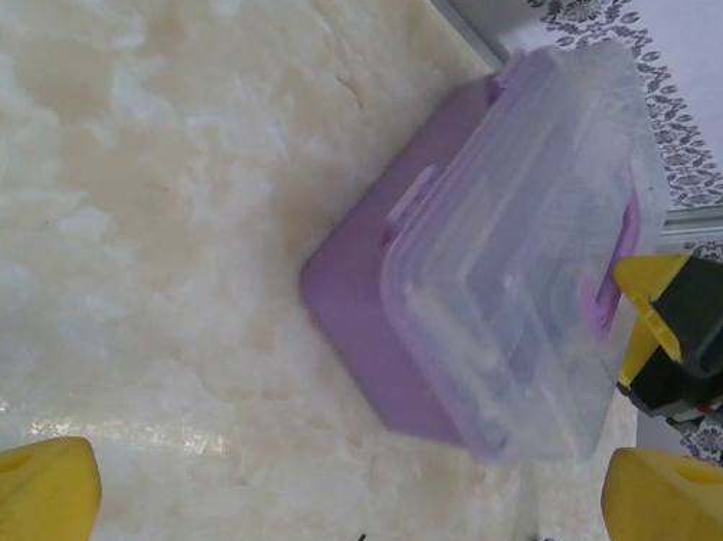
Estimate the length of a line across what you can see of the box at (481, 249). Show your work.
True size ≈ 25.2 cm
Endpoints: (426, 437), (541, 48)
Size in the image = √((541 - 426)² + (437 - 48)²) = 406 px
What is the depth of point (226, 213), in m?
0.28
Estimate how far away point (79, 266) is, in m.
0.23
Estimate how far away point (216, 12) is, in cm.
28.8
